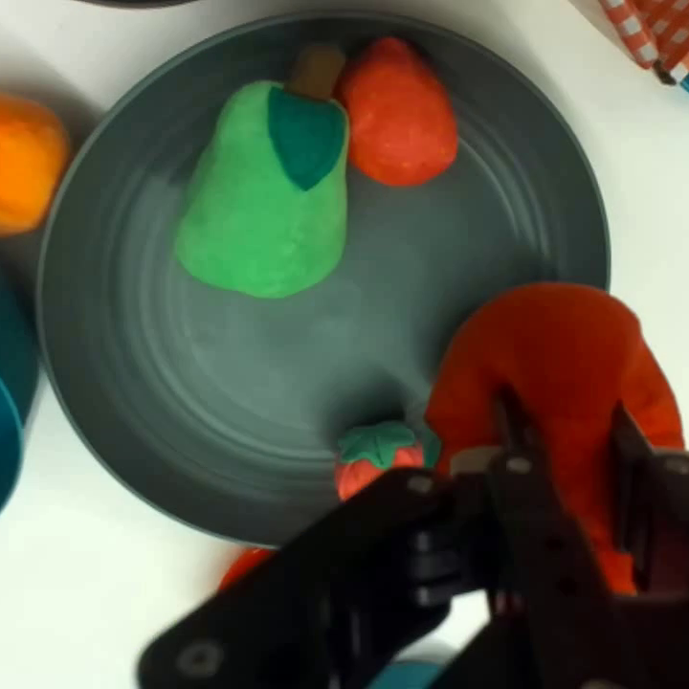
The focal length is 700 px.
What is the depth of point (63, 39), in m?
0.27
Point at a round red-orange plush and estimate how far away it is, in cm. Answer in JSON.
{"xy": [389, 92], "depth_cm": 26.1}
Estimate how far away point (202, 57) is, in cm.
25.5
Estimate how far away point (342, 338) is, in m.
0.35
